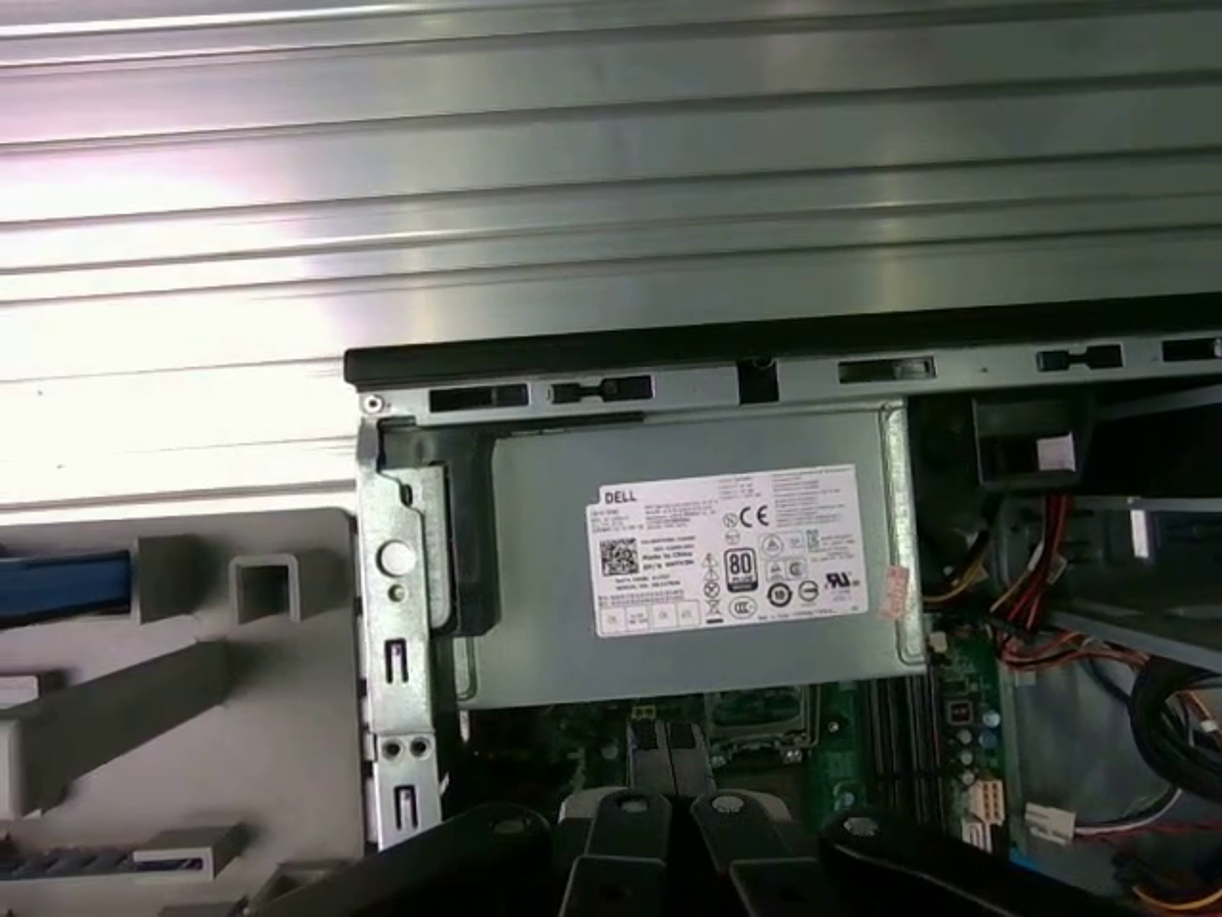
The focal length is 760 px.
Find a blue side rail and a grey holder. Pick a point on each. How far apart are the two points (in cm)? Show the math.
Blue side rail: at (62, 583), depth ≈ 28.7 cm
Grey holder: at (212, 669), depth ≈ 35.1 cm
Gap across the image ≈ 5.6 cm
Depth gap = 35.1 - 28.7 = 6.4 cm
Distance = sqrt(gap across the image^2 + depth gap^2) = sqrt(5.6^2 + 6.4^2) = 8.5 cm
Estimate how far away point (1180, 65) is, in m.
0.386
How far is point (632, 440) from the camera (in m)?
0.214
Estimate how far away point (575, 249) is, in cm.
37.7
